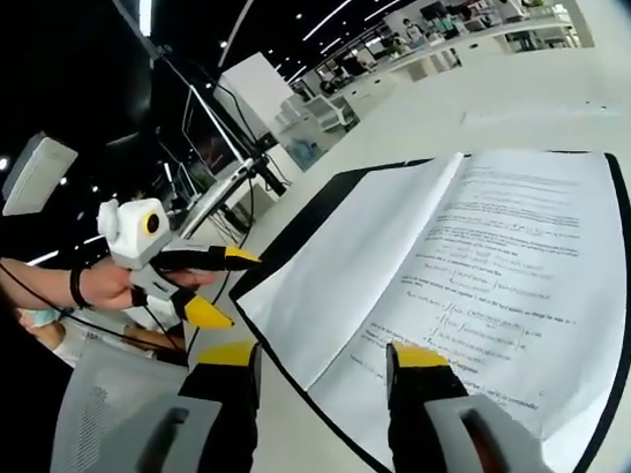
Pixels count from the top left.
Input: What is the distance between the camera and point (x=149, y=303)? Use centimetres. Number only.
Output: 20
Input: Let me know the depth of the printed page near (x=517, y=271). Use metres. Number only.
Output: 0.12
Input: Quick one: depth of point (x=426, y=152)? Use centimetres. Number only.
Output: 33
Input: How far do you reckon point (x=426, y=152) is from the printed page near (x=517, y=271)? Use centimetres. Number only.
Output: 26
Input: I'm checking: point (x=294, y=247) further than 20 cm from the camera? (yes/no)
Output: yes
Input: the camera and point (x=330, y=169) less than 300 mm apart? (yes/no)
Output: no
